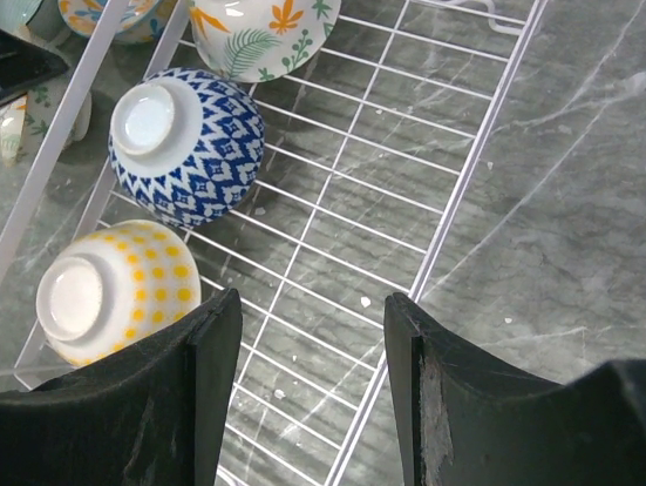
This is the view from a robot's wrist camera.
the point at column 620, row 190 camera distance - 29.5 centimetres
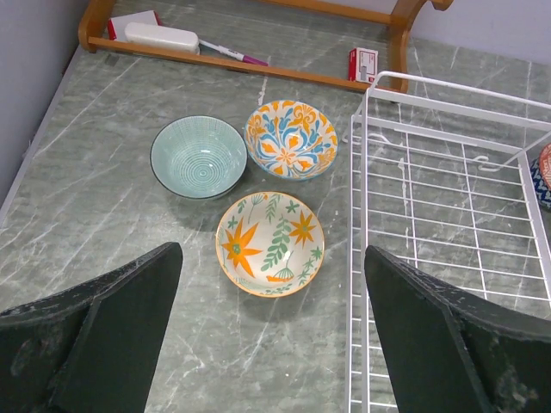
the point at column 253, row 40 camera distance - 55.6 centimetres
